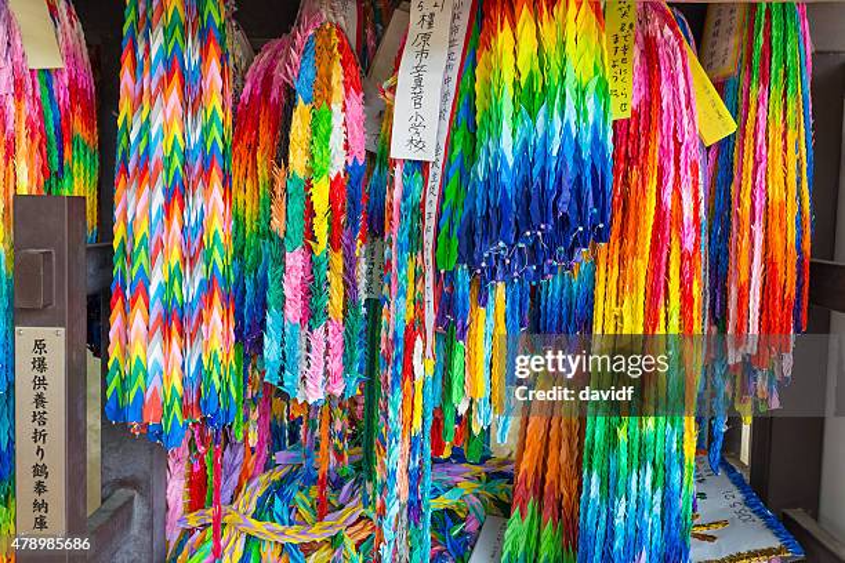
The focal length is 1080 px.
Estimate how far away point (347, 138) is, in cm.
170.0
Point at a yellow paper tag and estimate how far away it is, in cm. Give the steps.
Position in the image: (708, 105)
Opposite edges: (688, 46), (720, 140)
Size in pixels = √((720 - 688)² + (140 - 46)²) = 99 px
True size ≈ 16.0 cm
Distance from the camera = focal length · true size / size in pixels = 1080 · 16.0 / 99 = 174.5 cm
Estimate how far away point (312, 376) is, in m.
1.717
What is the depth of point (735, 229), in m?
1.814
